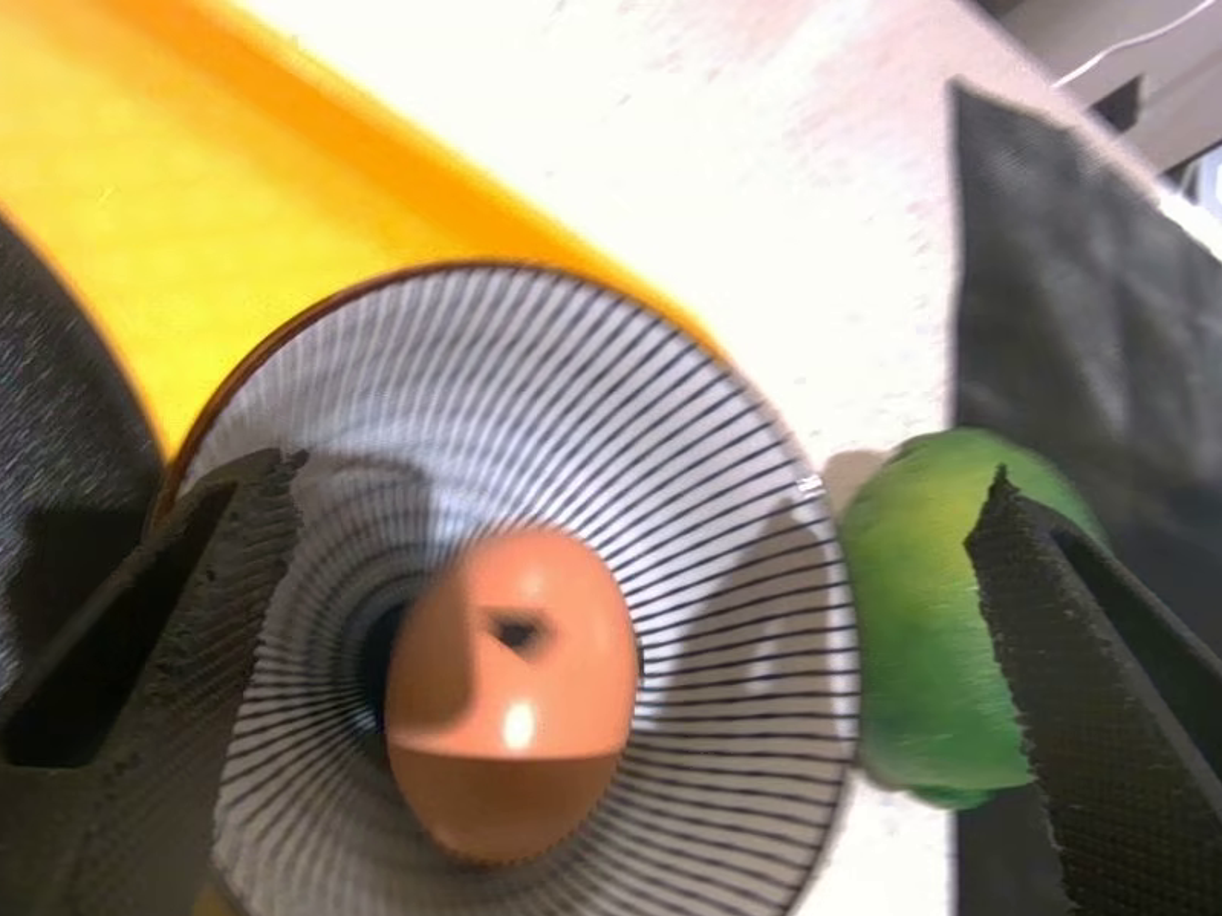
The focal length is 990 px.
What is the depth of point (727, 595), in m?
0.176
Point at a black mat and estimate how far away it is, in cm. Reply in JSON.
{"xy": [1150, 384], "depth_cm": 34.4}
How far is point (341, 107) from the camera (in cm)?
20.3
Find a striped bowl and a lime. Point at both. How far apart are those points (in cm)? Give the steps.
Striped bowl: at (731, 695), depth ≈ 17.3 cm
Lime: at (918, 612), depth ≈ 20.4 cm
Gap in the image plane ≈ 4.6 cm
Depth gap = 20.4 - 17.3 = 3.1 cm
Straight-line distance = √(gap in the image plane² + depth gap²) = √(4.6² + 3.1²) = 5.5 cm
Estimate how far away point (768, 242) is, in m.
0.272
